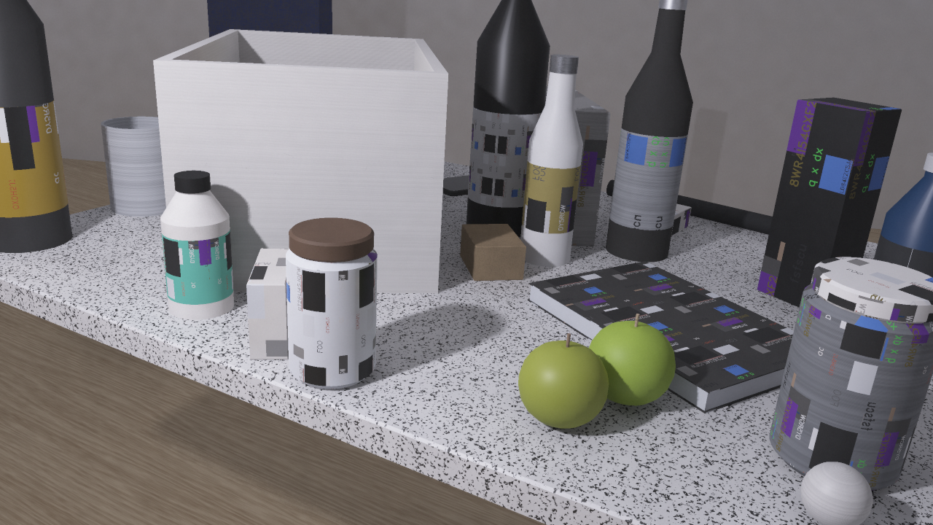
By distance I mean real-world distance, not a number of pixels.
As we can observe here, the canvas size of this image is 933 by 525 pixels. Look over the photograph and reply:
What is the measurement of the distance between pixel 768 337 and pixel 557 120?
0.311m

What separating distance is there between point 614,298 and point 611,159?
302.2 cm

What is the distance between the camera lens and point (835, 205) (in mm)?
737

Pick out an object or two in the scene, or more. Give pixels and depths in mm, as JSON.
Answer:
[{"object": "bottle", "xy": [197, 250], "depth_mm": 657}, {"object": "ball", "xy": [836, 494], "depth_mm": 444}]

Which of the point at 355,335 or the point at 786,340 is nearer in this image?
the point at 355,335

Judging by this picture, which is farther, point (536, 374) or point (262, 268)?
point (262, 268)

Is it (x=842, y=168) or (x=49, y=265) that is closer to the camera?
(x=842, y=168)

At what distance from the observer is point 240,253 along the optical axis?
2.391 ft

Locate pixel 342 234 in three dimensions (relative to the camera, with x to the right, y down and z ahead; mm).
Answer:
(-92, -21, 556)

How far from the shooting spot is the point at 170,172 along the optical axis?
0.693m

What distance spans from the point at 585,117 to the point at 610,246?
15.7 centimetres

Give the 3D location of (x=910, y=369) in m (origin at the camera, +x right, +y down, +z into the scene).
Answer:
(0.272, 0.065, 0.459)

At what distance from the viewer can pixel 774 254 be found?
80.3 cm

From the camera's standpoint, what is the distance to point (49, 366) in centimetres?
197.8

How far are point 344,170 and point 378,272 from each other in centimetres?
10.9

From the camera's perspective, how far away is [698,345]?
0.647 metres

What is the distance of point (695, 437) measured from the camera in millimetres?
547

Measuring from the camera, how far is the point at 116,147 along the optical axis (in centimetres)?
91.0
